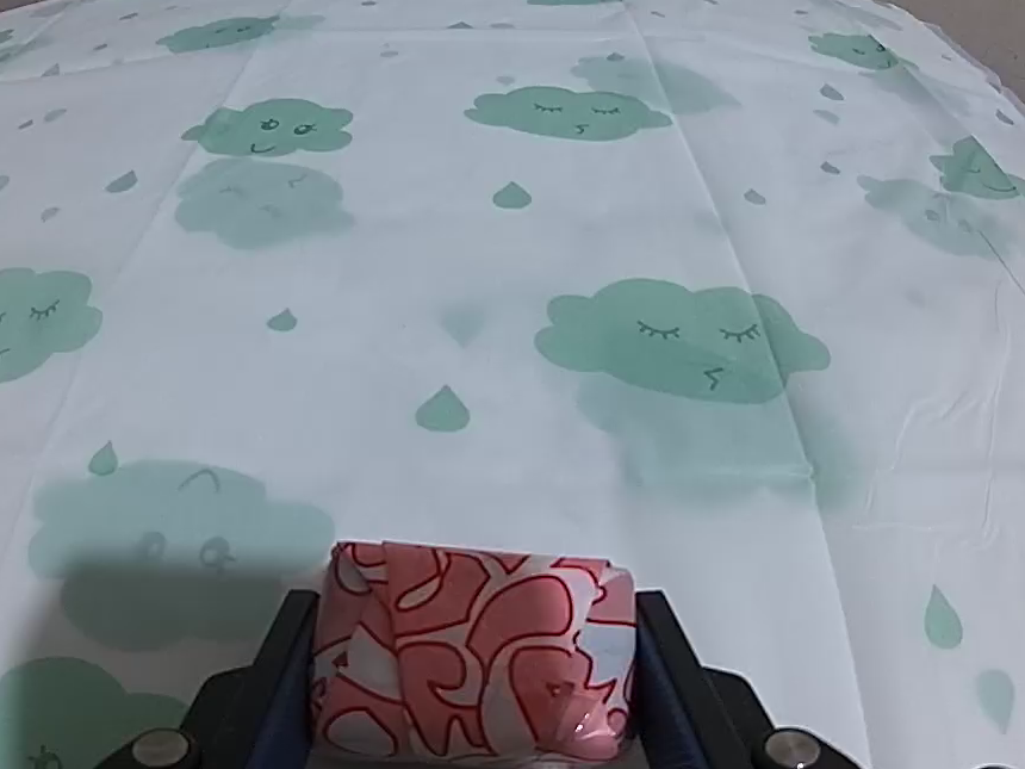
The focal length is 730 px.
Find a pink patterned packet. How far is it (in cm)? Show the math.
Location: (440, 652)
Endpoints: (313, 646), (632, 667)
Span in pixels = sqrt((632 - 313)^2 + (667 - 646)^2) = 320 px
Physical span: about 4.7 cm
Depth = focal length * physical span / span in pixels = 730 * 4.7 / 320 = 10.7 cm
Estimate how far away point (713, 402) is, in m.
0.160
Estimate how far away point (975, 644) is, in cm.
11.9
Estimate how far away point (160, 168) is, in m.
0.231
